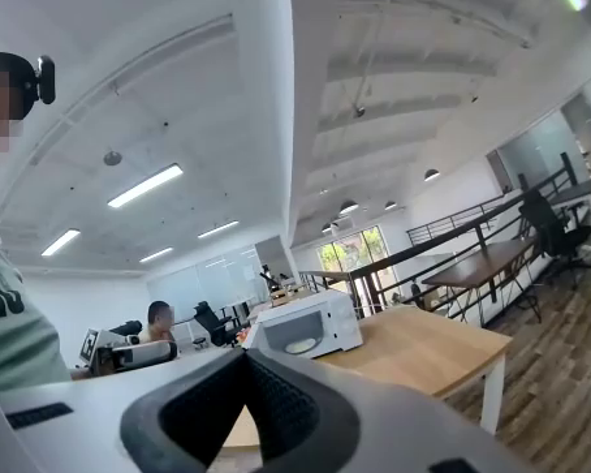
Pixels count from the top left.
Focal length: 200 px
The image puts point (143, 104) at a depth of 1.712 metres.
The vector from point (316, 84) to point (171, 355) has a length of 1.390 metres.
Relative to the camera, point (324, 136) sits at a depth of 4.171 metres.
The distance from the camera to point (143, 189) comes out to 2.039 metres.
